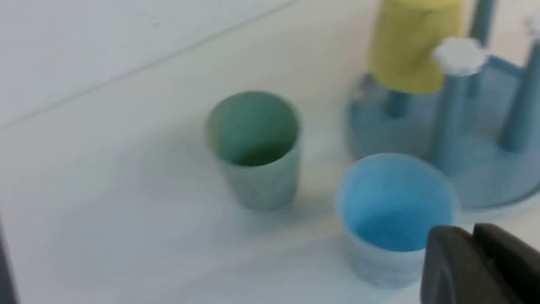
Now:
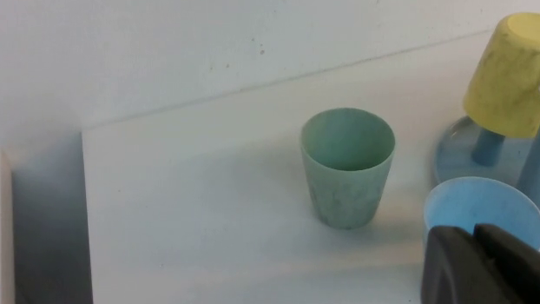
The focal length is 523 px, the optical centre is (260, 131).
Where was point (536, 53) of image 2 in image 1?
[427, 12]
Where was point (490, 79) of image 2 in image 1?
[387, 40]
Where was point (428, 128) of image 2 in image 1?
[341, 83]
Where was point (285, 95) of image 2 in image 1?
[194, 69]
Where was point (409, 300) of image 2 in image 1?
[337, 275]
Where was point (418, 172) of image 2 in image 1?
[335, 134]
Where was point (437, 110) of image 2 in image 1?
[348, 61]
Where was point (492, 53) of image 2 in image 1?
[385, 14]
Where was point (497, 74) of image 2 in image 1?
[393, 35]
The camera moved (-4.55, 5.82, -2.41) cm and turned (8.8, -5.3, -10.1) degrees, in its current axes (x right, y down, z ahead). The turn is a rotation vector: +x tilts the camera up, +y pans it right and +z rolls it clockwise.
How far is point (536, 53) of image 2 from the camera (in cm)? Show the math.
Match in image 1: (427, 12)
Lens distortion: small
With the camera's turn undone = (427, 12) rotated by (-8.8, 5.3, 10.1) degrees = (490, 127)
Shift in y = 127 - 53 = 74 px
Pixels from centre = 127 - 131 = -4 px
Depth = (focal length * move down - pixels from centre * move ahead) / shift = (523 * 5.82 - (-4) * (-2.41)) / 74 = (3043.86 - 9.64) / 74 = 3034.22 / 74 = 41.0 cm
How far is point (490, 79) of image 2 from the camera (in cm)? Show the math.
Match in image 1: (387, 40)
Lens distortion: small
With the camera's turn undone = (387, 40) rotated by (-8.8, 5.3, 10.1) degrees = (445, 148)
Shift in y = 148 - 79 = 69 px
Pixels from centre = 148 - 131 = 17 px
Depth = (focal length * move down - pixels from centre * move ahead) / shift = (523 * 5.82 - 17 * (-2.41)) / 69 = (3043.86 - (-40.97)) / 69 = 3084.83 / 69 = 44.7 cm
